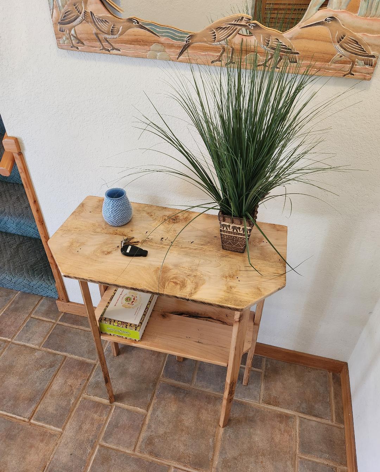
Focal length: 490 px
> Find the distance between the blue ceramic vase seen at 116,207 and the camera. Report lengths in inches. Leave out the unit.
58.4
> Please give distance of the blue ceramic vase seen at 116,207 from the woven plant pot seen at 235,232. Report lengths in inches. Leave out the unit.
14.7
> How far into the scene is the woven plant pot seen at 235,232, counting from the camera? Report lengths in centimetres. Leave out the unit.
137.8
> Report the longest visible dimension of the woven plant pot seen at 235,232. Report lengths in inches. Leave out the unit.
5.7
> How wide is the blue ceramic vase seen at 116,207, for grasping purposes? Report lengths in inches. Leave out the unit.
3.5
